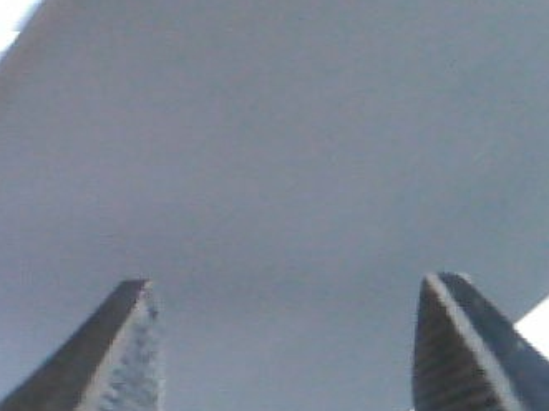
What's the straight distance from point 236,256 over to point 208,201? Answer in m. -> 0.043
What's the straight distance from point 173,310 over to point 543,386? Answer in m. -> 0.337
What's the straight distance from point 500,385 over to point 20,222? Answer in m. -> 0.288
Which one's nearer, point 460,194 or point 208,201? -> point 208,201
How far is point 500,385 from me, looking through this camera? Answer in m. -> 0.090
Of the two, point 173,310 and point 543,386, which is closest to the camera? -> point 543,386
